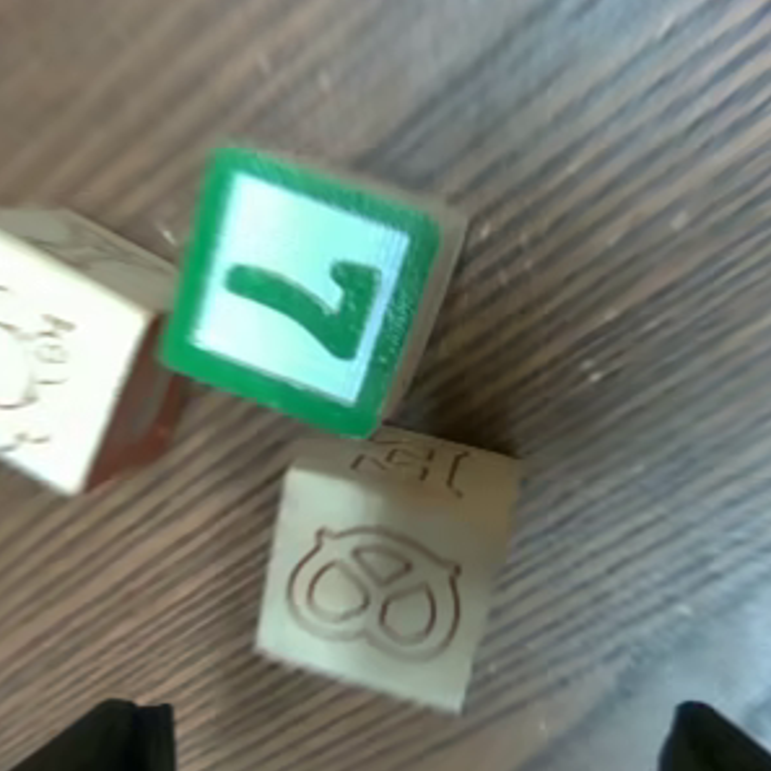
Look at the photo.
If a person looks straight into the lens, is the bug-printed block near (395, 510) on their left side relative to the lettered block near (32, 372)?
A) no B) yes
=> B
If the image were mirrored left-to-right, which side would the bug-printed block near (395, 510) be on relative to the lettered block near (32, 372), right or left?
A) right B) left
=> B
